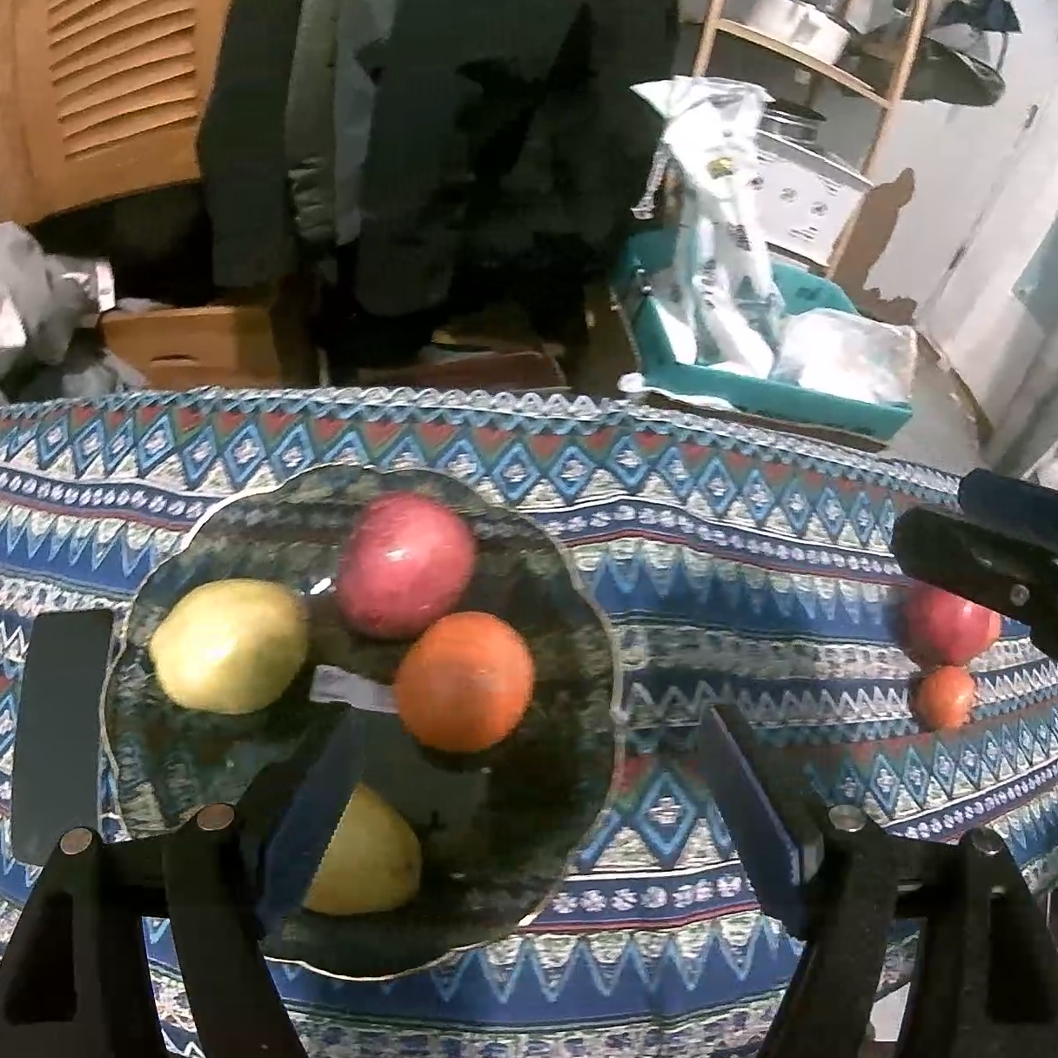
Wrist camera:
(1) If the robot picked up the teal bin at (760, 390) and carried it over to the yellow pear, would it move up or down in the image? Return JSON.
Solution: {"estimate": "down"}
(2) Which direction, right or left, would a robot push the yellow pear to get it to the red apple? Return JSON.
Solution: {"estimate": "right"}
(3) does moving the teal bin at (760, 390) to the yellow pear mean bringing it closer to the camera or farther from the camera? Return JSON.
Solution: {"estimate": "closer"}
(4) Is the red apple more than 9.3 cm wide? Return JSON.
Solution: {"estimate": false}
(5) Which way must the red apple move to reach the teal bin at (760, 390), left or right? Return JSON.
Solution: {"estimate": "right"}
